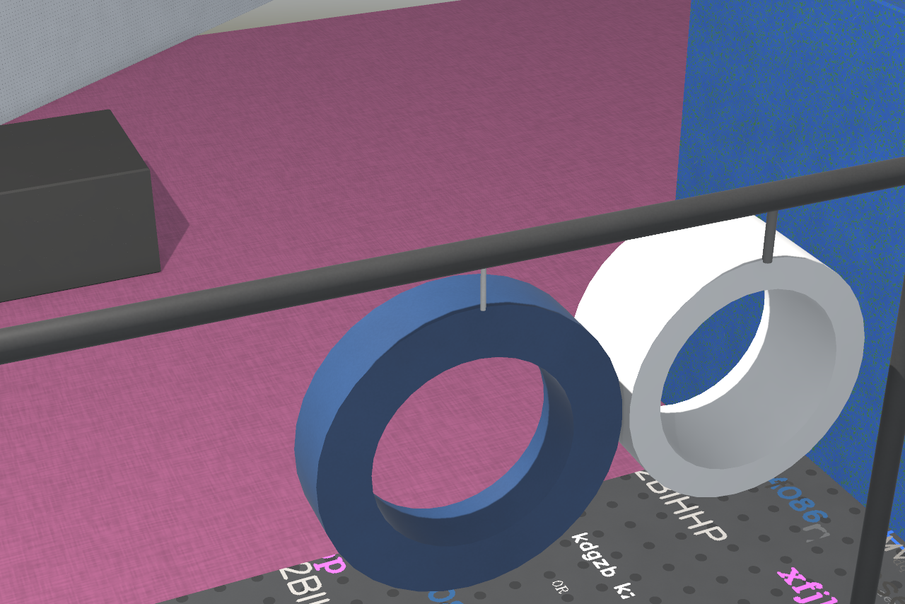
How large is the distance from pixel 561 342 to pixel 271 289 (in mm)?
110

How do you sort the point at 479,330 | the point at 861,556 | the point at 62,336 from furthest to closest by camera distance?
the point at 861,556 > the point at 479,330 > the point at 62,336

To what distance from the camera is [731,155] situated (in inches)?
91.92

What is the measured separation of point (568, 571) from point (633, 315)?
32.2 cm

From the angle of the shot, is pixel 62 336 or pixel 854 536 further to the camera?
pixel 854 536

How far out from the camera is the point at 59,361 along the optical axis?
2850mm

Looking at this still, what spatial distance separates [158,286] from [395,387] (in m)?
2.723

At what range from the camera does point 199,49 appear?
176.90 inches

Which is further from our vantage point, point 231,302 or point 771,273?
point 771,273

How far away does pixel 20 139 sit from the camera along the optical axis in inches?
126.08

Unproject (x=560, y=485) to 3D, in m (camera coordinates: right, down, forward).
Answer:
(0.039, 0.066, 0.523)

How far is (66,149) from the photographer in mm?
3153

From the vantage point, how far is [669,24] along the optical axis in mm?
4702

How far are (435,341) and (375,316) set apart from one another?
0.024m

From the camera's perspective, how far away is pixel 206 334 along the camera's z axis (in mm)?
2944

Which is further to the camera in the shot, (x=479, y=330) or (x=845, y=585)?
(x=845, y=585)

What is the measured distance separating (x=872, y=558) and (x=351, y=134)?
3.349 m

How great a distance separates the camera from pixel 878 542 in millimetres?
602

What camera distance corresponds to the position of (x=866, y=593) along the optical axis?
61.5cm

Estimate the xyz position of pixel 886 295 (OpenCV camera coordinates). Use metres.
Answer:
(0.610, -0.008, 2.044)

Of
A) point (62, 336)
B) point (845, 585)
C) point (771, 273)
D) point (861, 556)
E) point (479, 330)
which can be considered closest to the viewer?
point (62, 336)

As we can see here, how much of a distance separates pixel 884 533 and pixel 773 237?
0.164 m

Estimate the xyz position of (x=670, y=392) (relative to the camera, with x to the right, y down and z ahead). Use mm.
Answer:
(401, 166, 2675)
